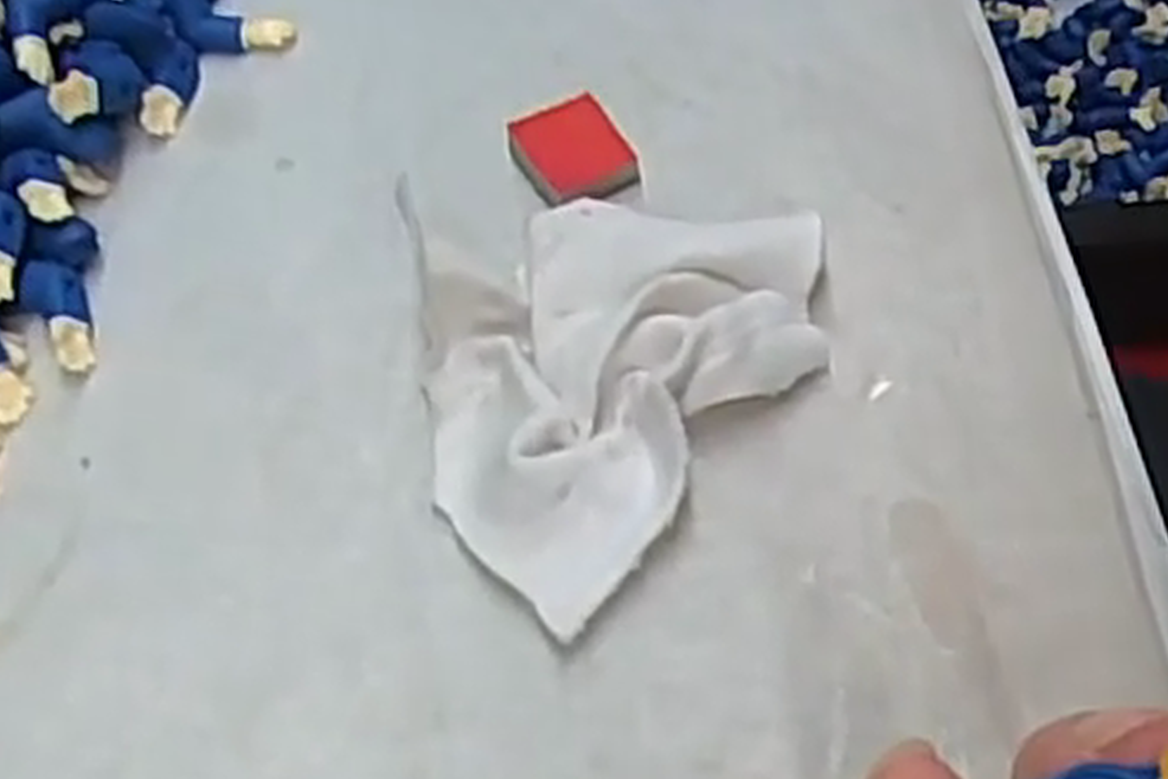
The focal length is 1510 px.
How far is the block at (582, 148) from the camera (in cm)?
28.7
